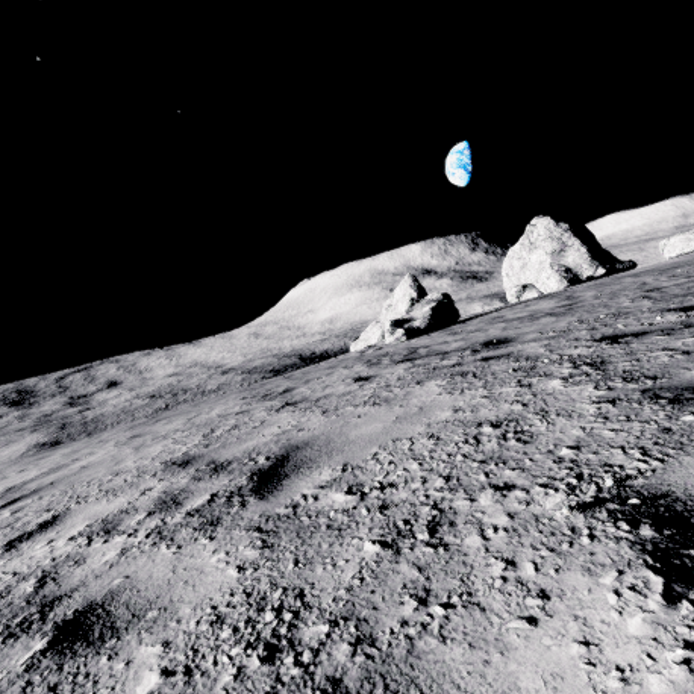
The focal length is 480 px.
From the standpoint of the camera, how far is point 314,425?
4.36 meters

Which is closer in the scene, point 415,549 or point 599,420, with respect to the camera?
point 415,549

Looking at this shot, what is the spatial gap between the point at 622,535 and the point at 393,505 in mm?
929

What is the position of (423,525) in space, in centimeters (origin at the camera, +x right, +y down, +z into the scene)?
(29, 65, 177)

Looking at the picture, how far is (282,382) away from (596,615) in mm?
11572

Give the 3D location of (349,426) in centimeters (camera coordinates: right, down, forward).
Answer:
(4, 61, 377)

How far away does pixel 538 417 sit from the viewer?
248 centimetres

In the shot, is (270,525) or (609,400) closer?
(270,525)

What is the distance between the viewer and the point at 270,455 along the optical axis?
3.65 metres

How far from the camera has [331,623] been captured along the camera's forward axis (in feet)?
4.56

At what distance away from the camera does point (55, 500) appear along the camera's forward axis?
190 inches

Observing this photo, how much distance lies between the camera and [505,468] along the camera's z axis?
1993 mm

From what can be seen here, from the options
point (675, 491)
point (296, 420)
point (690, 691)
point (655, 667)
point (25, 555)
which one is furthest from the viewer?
point (296, 420)

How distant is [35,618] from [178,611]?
0.76m

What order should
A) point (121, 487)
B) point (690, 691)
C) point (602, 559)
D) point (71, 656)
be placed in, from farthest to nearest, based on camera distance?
point (121, 487)
point (71, 656)
point (602, 559)
point (690, 691)

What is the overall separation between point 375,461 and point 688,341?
7.65 feet

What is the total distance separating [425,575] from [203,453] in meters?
3.63

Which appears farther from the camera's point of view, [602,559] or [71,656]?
[71,656]

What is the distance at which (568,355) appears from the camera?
12.8 feet

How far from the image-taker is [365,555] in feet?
5.57

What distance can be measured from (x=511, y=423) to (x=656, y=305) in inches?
154

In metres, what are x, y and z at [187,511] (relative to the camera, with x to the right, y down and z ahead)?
(-0.89, 0.93, 2.90)

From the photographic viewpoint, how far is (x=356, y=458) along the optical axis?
282cm
